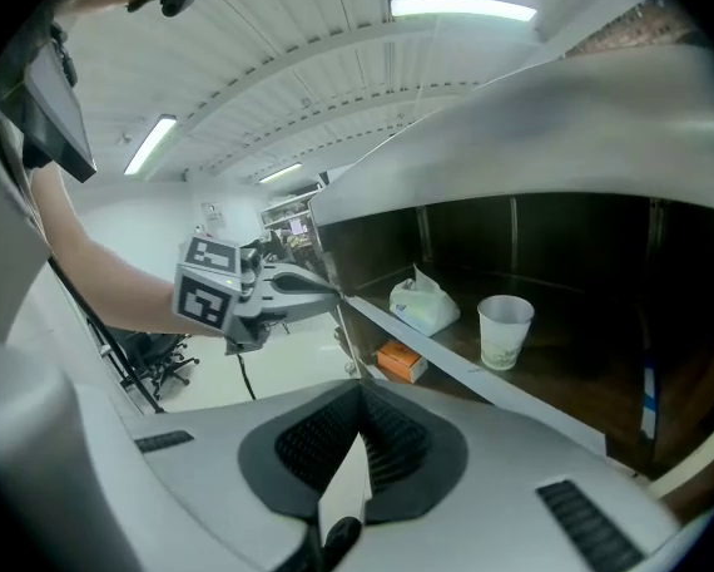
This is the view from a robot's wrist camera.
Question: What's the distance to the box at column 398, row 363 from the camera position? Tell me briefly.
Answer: 562 mm.

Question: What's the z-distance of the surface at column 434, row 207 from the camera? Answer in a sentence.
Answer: It's roughly 612 mm from the lens.

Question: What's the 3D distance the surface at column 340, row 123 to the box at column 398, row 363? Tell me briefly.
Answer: Around 3663 mm, point to point.

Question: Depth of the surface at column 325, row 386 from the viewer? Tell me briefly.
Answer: Depth: 99 mm.

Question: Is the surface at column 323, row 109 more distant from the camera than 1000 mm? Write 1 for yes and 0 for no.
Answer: 1

